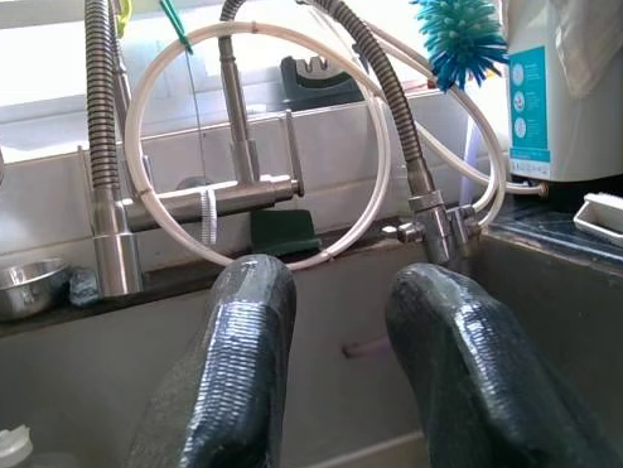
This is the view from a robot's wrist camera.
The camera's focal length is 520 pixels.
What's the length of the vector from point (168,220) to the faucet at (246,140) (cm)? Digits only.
10.3
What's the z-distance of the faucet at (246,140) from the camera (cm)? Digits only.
46.9
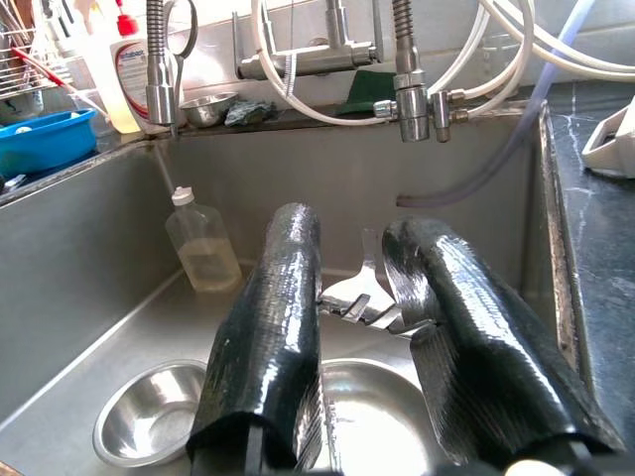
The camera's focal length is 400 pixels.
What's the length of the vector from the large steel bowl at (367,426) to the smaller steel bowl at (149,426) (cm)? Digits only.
23.7
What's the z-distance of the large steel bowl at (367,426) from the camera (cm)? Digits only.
36.2
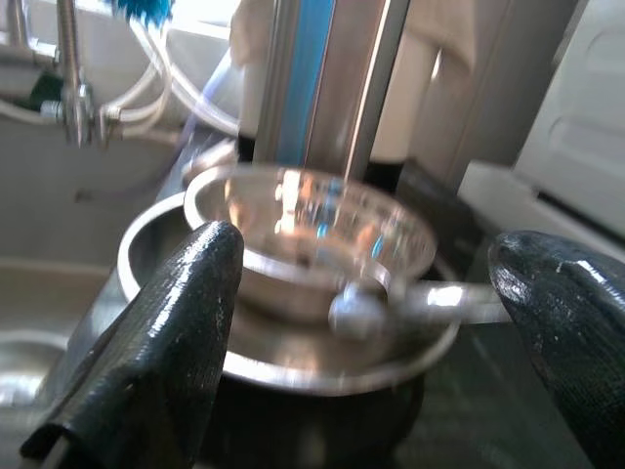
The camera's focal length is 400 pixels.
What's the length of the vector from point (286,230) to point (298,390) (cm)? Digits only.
13.4
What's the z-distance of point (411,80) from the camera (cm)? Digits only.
43.0
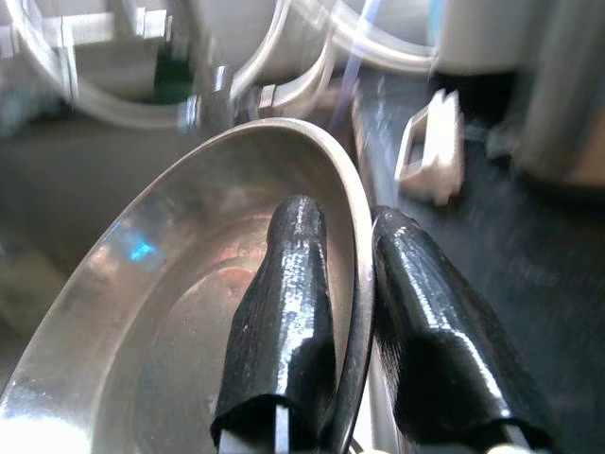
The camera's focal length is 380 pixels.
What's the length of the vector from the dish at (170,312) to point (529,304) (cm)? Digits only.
16.6
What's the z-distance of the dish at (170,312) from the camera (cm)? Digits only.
18.8
